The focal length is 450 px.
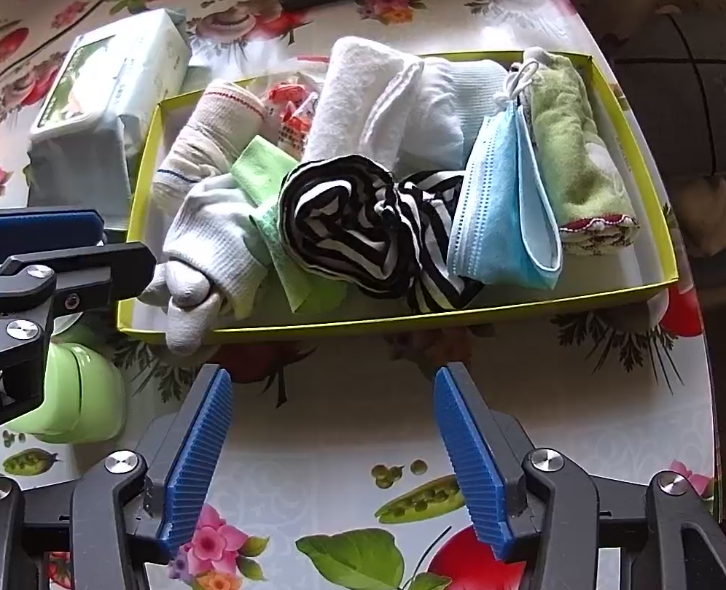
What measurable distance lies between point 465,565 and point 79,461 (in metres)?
0.22

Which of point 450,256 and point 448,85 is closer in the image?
point 450,256

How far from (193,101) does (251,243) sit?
4.83 inches

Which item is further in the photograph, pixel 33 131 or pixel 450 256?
pixel 33 131

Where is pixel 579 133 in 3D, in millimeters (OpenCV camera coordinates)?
(111, -79, 197)

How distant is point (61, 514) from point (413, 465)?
0.17m

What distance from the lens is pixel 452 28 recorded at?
0.29 metres

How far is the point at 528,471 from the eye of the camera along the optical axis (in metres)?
0.08

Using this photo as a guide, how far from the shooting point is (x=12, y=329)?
0.232ft

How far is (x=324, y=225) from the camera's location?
0.19 m

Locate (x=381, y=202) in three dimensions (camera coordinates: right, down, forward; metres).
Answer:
(0.008, -0.038, 0.183)

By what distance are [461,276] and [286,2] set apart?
27.7 centimetres

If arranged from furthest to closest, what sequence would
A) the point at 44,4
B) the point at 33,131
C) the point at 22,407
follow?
the point at 44,4 > the point at 33,131 > the point at 22,407

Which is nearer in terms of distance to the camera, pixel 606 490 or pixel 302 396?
pixel 606 490

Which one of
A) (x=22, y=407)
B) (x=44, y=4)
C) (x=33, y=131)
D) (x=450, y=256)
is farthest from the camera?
(x=44, y=4)

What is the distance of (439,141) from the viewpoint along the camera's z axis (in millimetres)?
216

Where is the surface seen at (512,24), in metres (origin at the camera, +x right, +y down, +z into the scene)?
(0.120, -0.206, 0.288)

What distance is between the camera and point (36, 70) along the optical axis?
1.119ft

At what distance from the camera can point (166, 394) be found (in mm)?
227

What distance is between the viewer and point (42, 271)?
3.71 inches

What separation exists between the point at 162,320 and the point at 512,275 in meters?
0.17

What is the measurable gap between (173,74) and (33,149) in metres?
0.12

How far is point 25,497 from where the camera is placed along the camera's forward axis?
0.213ft
